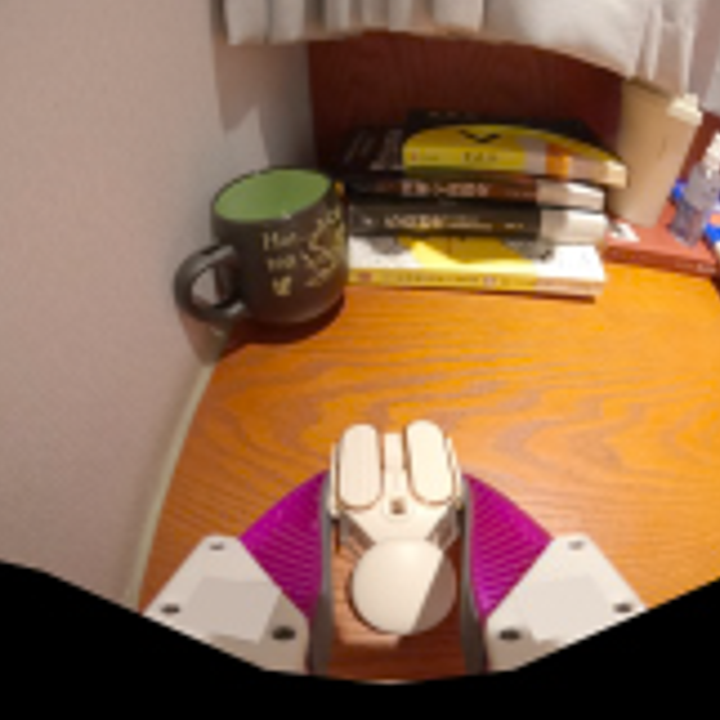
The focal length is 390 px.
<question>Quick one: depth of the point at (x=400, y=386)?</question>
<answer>247 mm</answer>
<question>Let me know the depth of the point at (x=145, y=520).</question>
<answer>189 mm</answer>
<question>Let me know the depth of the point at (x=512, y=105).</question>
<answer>347 mm</answer>
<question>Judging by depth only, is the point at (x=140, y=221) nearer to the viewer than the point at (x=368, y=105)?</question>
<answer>Yes</answer>
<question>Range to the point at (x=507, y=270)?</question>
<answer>277 mm</answer>
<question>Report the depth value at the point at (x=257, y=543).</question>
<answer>103 mm</answer>
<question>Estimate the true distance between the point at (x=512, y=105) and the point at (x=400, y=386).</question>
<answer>349 mm</answer>
